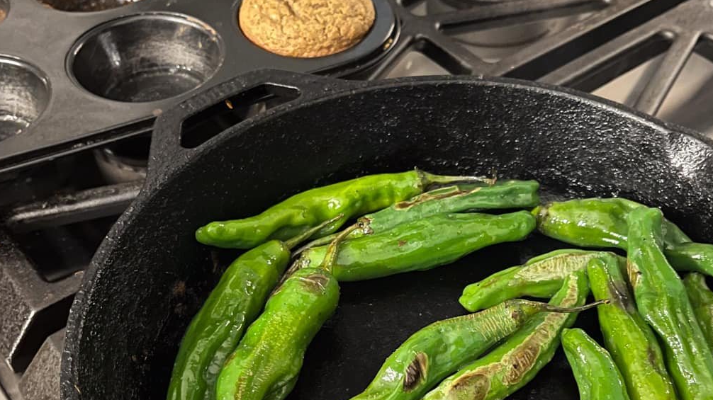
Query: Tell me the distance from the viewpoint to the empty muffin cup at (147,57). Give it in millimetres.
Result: About 516 mm.
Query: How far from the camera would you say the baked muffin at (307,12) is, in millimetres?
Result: About 490 mm.
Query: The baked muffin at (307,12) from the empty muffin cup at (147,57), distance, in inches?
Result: About 3.3 in.
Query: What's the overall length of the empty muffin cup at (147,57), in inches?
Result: About 2.8 in.
